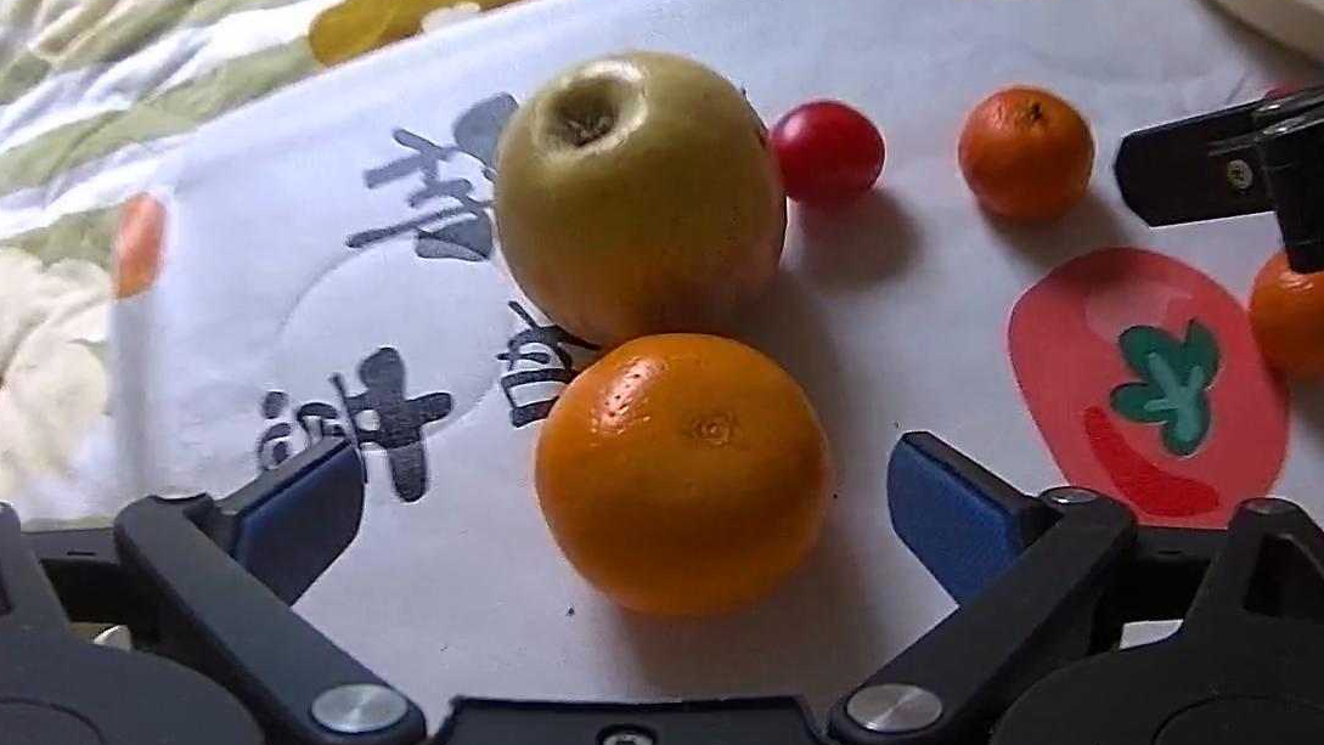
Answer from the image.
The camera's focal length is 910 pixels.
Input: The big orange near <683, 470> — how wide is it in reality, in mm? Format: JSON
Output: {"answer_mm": 57}
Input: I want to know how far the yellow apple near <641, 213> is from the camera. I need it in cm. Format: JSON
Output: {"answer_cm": 19.6}
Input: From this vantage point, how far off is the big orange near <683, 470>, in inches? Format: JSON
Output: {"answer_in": 6.2}
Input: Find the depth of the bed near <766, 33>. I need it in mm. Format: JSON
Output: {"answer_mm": 310}
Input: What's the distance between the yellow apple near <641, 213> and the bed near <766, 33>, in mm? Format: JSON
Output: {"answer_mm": 139}
